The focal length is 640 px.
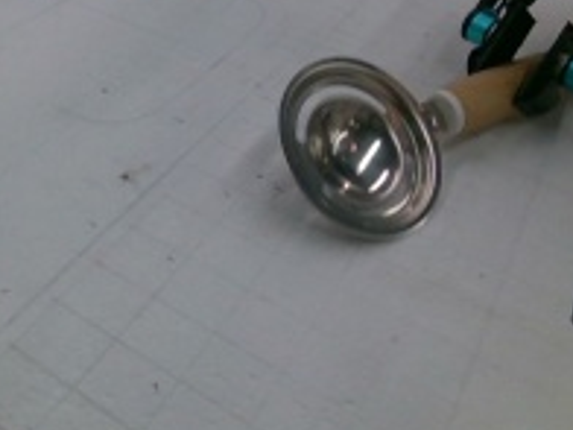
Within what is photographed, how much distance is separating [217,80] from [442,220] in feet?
0.392

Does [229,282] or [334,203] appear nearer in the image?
[229,282]

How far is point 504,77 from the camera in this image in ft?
0.938

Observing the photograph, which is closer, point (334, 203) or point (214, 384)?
point (214, 384)

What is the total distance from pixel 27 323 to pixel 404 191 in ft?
0.467

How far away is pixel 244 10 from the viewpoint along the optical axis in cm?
34.4

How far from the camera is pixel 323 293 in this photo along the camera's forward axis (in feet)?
0.709

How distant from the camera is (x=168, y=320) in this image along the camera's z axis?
0.651 feet

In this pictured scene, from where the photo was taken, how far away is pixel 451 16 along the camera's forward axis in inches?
14.63

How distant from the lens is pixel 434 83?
31.7 centimetres

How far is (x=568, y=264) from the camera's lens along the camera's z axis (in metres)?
0.243

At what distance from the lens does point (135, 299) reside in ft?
0.661

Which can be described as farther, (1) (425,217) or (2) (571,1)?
(2) (571,1)

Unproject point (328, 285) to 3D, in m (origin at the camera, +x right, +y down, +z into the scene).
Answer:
(0.013, 0.023, 0.218)

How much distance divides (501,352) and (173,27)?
0.713 ft

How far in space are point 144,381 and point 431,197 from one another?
128 millimetres

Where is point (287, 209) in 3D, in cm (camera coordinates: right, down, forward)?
(0.0, -0.2, 24.1)
